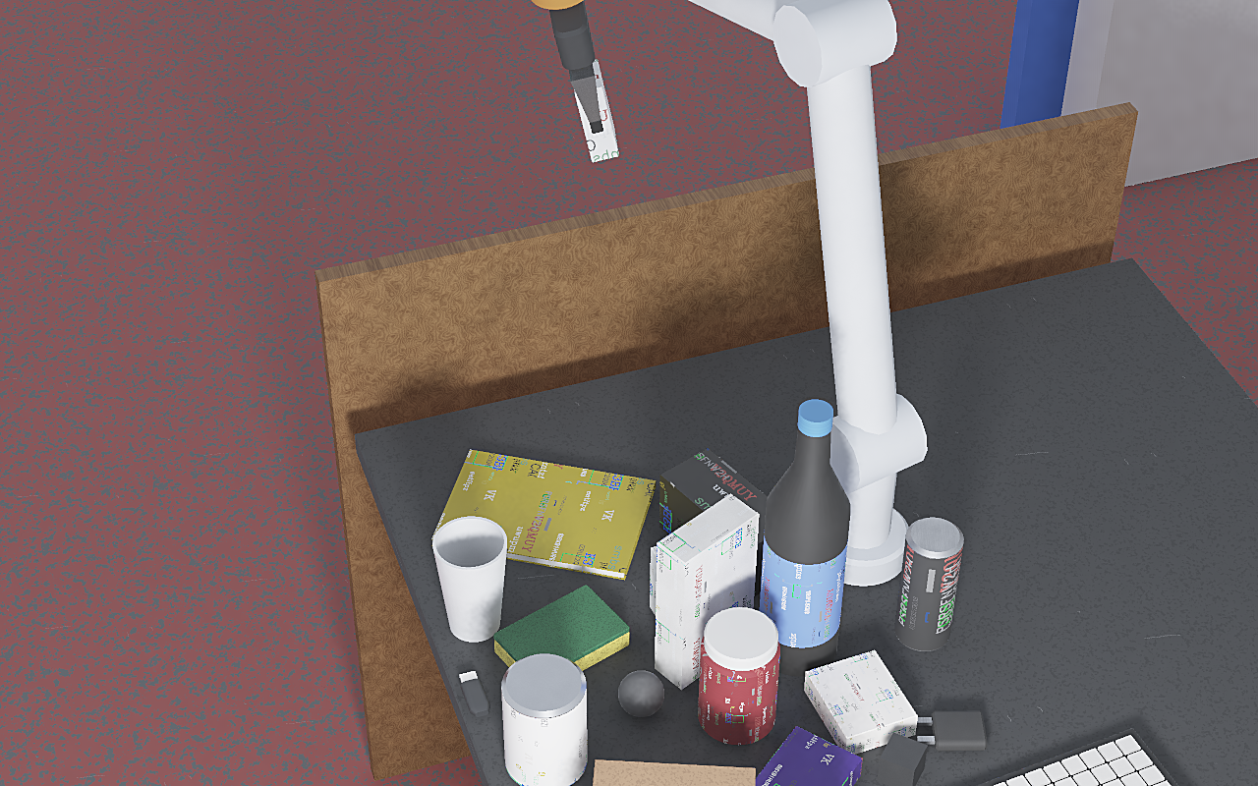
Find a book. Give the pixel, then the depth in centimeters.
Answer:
[554, 511], 224.7 centimeters

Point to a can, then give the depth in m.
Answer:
(544,720), 1.923 m

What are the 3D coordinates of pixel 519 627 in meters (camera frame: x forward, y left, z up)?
(2.108, 0.103, -0.221)

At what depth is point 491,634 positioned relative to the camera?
213.0 centimetres

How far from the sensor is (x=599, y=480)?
228.0 cm

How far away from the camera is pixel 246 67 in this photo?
401.9 cm

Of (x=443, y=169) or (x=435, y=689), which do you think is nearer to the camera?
(x=435, y=689)

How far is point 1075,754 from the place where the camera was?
201.1 centimetres

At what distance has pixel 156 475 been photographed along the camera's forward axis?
126.88 inches

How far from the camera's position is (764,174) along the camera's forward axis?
3.781m

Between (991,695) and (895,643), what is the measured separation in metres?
0.105

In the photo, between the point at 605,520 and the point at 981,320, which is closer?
the point at 605,520

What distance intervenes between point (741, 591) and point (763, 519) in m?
0.104

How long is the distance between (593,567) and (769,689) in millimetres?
269

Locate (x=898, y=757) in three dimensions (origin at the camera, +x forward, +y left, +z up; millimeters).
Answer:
(1984, -239, -323)

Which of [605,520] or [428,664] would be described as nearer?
[605,520]

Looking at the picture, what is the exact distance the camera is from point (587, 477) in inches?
89.90

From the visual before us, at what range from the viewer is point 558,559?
219.6 centimetres

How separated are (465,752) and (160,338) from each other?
0.970 metres
